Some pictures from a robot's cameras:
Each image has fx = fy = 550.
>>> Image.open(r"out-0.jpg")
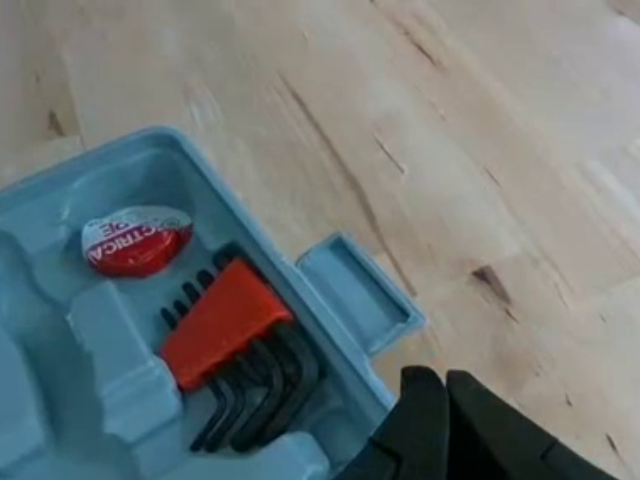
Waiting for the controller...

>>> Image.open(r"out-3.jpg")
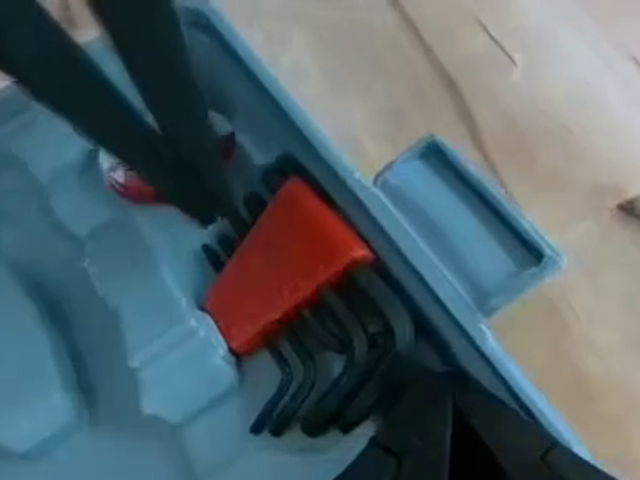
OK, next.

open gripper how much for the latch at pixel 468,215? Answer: Roughly 1.8cm.
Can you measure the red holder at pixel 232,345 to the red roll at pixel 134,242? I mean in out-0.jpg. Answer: Roughly 5.7cm.
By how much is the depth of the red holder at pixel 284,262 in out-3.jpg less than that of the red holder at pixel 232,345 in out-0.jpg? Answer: 3.4cm.
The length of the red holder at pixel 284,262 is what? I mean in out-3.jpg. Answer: Roughly 3.8cm.
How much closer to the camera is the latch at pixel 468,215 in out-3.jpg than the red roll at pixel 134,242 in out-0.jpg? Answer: 6.8cm.
